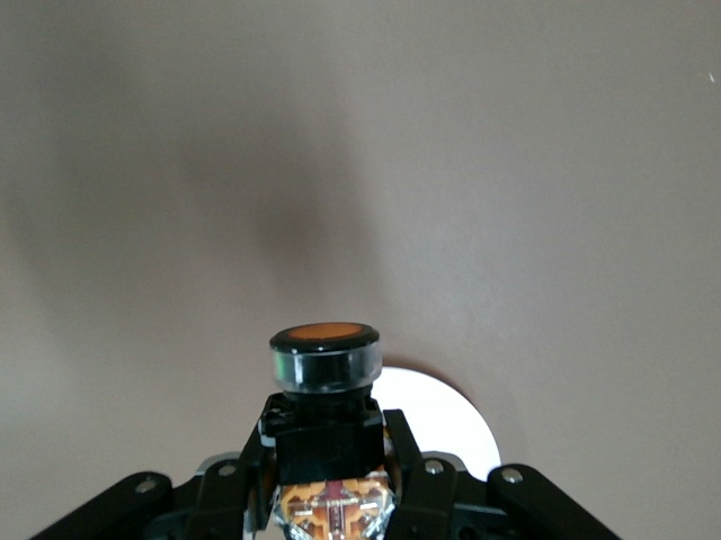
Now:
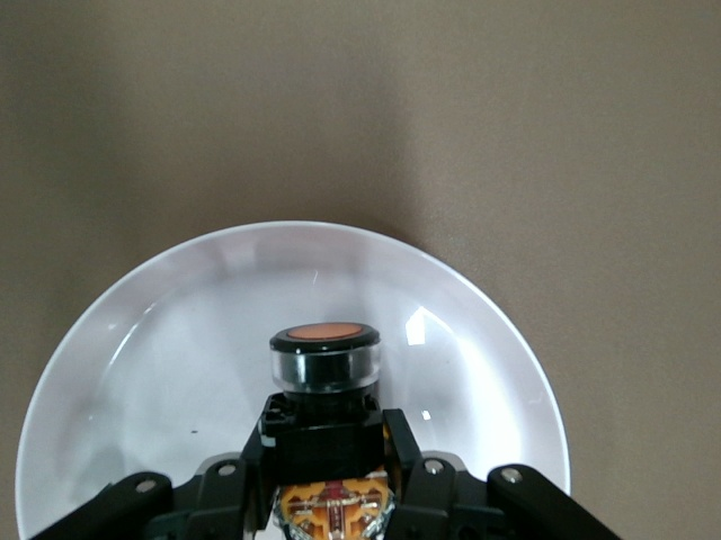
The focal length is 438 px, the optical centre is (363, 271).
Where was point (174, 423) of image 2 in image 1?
hidden
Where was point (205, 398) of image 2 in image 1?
hidden
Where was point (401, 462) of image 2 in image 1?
on the gripper
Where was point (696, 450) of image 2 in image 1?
[565, 447]
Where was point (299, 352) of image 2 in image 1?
moved
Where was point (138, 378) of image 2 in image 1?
hidden
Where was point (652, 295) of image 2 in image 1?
[538, 379]
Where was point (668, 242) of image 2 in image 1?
[543, 355]
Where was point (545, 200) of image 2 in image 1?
[483, 342]
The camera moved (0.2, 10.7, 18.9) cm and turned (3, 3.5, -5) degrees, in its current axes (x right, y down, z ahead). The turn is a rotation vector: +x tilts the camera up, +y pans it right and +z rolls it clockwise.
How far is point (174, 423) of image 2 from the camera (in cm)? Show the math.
In image 1: hidden, so can't triangulate
Depth by eye ≈ 15.7 cm
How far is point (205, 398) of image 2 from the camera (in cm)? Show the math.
In image 1: hidden, so can't triangulate
Depth by eye ≈ 15.7 cm
